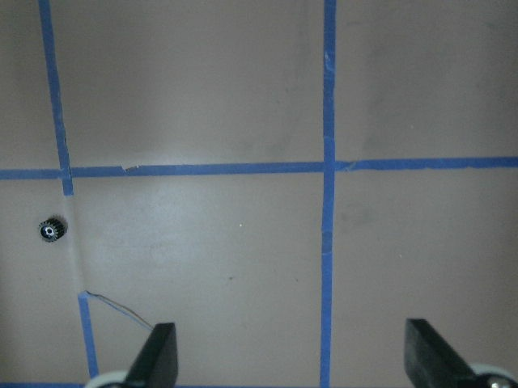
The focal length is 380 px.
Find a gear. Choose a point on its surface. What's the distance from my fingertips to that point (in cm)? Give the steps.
Where the fingertips would meet: pixel (288, 329), depth ≈ 16.0 cm
Gear: pixel (51, 228), depth ≈ 36.3 cm
Ahead = object depth - fingertip depth = 36.3 - 16.0 = 20.3 cm
Right of the fingertips ≈ -21.4 cm
Down from the fingertips ≈ -2.4 cm
Straight-line distance = sqrt(ahead^2 + right^2 + down^2) = sqrt(20.3^2 + (-21.4)^2 + (-2.4)^2) = 29.6 cm
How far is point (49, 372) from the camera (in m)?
0.409
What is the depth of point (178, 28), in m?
0.321
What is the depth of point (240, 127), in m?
0.337
